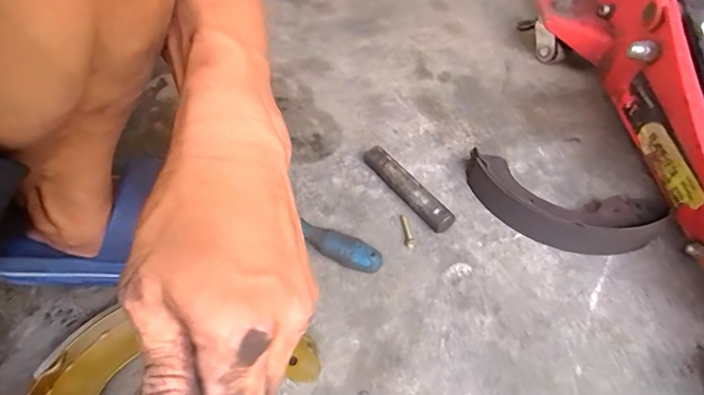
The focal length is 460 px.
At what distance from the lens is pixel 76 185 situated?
1.093 feet

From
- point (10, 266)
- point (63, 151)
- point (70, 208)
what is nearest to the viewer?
point (63, 151)

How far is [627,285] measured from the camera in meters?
0.454

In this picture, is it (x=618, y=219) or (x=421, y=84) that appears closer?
(x=618, y=219)

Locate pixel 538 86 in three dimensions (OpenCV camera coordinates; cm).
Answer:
(26.6, -15.8, 66.3)

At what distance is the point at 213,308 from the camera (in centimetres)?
15.8

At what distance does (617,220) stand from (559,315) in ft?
0.389

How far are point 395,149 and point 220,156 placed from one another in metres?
0.390

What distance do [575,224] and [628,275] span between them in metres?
0.081

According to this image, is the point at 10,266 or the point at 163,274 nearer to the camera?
the point at 163,274

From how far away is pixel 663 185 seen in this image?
518 mm

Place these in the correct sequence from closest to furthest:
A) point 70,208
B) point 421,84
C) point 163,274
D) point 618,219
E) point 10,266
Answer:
point 163,274
point 70,208
point 10,266
point 618,219
point 421,84

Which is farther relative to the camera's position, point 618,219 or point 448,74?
point 448,74

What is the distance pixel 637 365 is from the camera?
40.1 centimetres

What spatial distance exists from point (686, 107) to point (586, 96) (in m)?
0.194

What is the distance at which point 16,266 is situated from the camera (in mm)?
400

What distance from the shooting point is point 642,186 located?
1.770ft

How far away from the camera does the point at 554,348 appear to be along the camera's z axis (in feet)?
1.340

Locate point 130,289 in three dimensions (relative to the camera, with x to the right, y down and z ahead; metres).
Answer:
(-0.082, 0.034, 0.168)

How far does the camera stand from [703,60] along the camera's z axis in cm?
49.9

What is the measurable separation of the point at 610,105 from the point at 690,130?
7.27 inches

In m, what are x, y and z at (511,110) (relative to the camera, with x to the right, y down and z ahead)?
(0.214, -0.117, 0.625)

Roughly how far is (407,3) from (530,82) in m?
0.271
